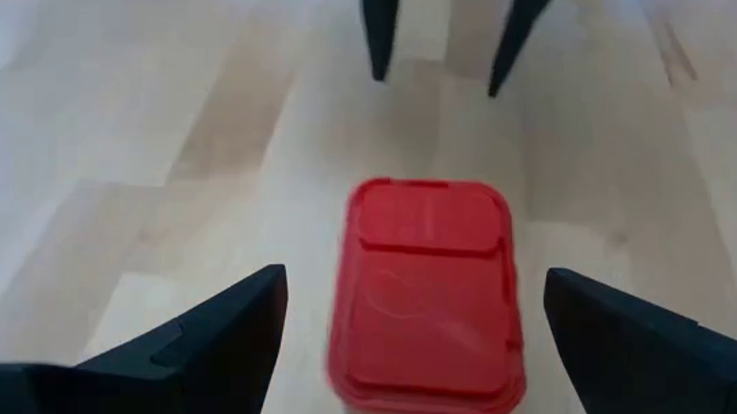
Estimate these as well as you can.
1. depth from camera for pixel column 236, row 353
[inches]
Looks like 3.0 inches.
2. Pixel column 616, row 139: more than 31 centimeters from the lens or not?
no
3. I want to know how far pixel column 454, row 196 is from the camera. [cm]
It's roughly 12.8 centimeters from the lens.
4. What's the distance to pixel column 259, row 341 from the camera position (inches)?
I'd estimate 3.4 inches.
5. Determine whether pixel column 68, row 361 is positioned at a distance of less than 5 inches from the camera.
no
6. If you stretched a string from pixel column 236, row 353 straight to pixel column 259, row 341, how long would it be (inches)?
About 0.4 inches, straight-line.
